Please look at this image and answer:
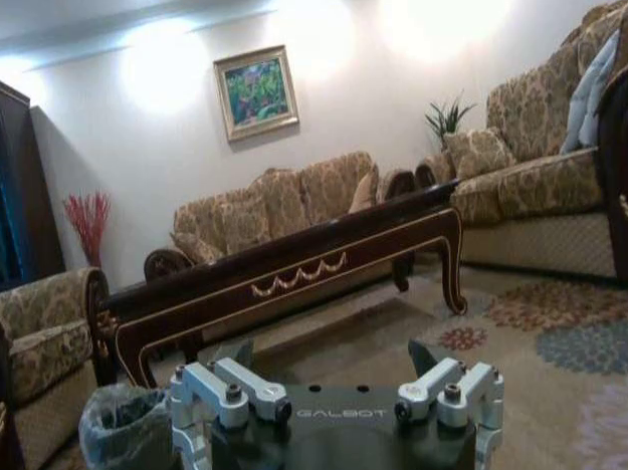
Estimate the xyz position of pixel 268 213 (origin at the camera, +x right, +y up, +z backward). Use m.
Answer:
(-0.454, 0.162, -3.244)

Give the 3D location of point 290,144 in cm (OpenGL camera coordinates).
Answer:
(-26.1, 75.7, -362.1)

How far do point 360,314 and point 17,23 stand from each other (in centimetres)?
378.8

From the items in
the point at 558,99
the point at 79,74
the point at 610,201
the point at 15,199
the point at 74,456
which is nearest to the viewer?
the point at 610,201

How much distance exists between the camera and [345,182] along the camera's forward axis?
3.35 meters

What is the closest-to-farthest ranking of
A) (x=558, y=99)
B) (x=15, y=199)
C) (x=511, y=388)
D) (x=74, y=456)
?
(x=511, y=388)
(x=74, y=456)
(x=558, y=99)
(x=15, y=199)

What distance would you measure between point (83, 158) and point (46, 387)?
2409 mm

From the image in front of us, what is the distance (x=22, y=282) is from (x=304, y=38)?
3.29 metres

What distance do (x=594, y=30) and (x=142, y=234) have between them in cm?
383.0

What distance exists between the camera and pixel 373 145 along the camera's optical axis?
147.29 inches

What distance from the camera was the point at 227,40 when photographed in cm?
354.4

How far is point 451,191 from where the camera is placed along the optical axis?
5.292 ft

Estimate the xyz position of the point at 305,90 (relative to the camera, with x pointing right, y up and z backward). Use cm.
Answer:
(-9.4, 121.1, -365.4)

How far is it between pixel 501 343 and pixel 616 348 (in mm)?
332

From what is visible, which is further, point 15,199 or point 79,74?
point 79,74

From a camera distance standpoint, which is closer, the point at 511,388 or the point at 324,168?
the point at 511,388

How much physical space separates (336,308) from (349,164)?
135.3 centimetres

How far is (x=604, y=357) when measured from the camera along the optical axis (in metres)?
1.01

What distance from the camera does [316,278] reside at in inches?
60.97

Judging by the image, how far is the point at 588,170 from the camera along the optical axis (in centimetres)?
138.2

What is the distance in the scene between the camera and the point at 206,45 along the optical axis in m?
3.51

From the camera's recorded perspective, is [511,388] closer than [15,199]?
Yes

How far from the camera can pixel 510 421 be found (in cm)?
89.2
